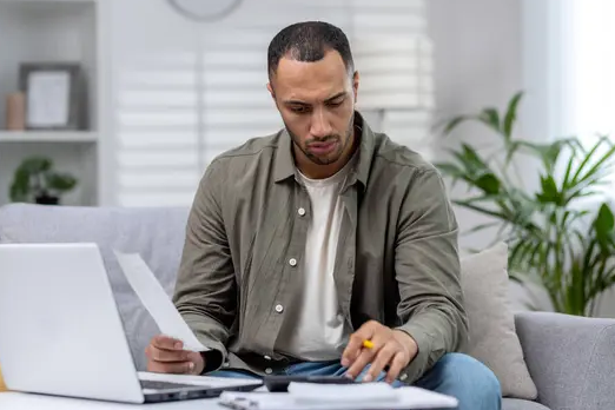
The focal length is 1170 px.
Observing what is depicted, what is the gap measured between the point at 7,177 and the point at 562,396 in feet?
7.86

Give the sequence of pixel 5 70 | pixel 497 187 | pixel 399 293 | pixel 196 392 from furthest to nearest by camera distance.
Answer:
1. pixel 5 70
2. pixel 497 187
3. pixel 399 293
4. pixel 196 392

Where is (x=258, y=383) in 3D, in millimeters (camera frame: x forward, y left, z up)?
(1639, 68, -250)

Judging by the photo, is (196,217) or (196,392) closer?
(196,392)

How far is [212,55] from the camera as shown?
438 cm

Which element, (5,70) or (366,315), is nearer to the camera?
(366,315)

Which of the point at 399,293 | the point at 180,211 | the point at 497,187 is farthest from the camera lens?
the point at 497,187

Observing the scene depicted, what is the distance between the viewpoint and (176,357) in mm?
1774

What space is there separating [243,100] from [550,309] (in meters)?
1.44

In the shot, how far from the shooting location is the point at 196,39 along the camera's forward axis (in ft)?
14.3

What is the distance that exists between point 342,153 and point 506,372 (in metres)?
0.65

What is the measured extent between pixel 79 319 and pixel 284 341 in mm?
677

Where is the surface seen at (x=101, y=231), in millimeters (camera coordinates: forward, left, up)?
(2643, 463, -60)

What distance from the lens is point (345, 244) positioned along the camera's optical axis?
2.08 m

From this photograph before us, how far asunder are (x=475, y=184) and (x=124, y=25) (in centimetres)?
157

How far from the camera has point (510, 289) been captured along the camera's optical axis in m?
4.00

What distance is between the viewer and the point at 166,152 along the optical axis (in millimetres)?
4334

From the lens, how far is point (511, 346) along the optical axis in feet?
8.10

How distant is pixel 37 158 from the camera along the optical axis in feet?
13.3

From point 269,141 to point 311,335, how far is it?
0.40m

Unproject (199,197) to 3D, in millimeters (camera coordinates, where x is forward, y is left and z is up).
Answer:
(2206, 203, 14)

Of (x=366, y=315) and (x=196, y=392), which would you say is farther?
(x=366, y=315)

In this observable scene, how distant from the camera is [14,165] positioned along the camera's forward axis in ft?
13.6
